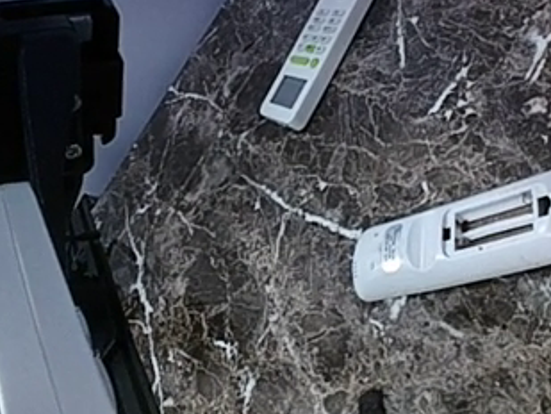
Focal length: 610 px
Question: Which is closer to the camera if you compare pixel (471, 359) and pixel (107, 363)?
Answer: pixel (471, 359)

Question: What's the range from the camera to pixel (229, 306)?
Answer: approx. 0.459 m

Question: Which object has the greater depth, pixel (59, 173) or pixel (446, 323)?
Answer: pixel (446, 323)

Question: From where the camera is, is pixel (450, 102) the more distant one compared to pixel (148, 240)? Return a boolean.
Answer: false

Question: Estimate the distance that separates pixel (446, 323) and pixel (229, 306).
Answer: approx. 0.193 m

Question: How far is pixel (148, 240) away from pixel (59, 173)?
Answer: approx. 0.447 m

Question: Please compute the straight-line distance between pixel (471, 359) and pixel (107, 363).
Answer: approx. 0.373 m

